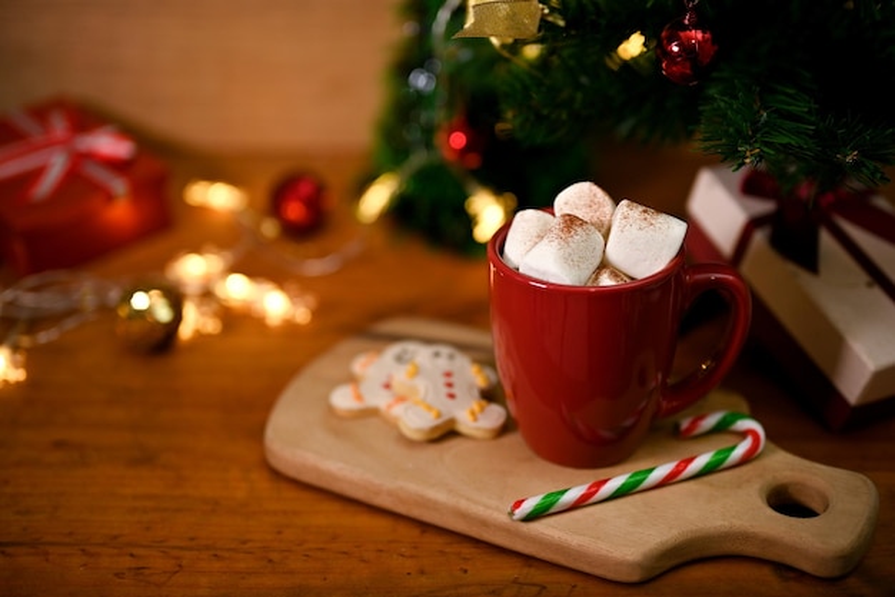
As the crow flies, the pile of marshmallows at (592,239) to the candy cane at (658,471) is 4.5 inches.
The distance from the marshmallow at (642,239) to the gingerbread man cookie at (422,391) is 5.6 inches.
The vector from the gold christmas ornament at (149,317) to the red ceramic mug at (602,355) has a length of 10.5 inches.
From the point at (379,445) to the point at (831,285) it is 9.2 inches.
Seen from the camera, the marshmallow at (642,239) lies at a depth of 22.4 inches.
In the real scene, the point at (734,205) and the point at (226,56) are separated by 14.9 inches, point to point.
